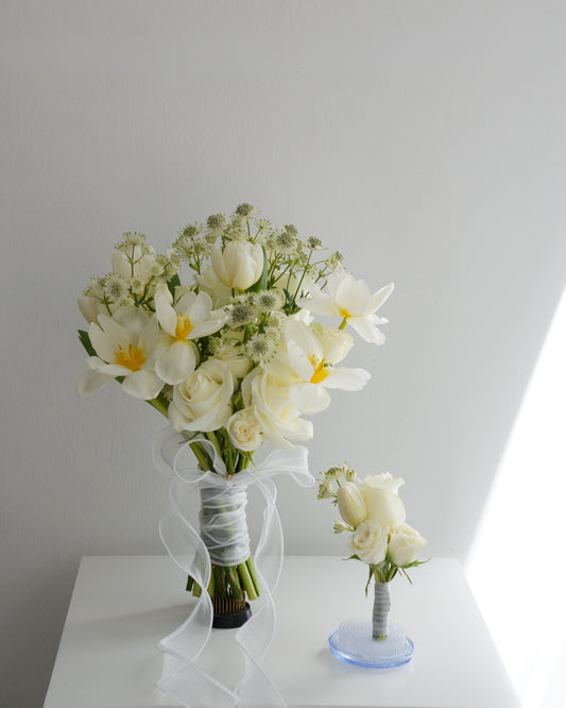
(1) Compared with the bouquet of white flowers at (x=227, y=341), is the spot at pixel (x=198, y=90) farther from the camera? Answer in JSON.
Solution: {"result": true}
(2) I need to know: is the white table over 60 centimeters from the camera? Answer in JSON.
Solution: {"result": true}
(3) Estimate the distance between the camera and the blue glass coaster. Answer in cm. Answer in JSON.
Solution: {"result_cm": 104.6}
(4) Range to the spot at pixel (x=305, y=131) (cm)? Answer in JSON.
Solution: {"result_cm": 119.4}
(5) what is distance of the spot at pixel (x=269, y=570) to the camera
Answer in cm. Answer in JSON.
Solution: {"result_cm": 105.9}
